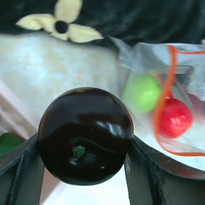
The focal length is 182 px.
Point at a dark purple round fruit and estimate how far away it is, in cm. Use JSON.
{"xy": [86, 134], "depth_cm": 10.5}
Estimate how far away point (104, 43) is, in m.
0.389
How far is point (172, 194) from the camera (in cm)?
6.2
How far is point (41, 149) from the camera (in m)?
0.115
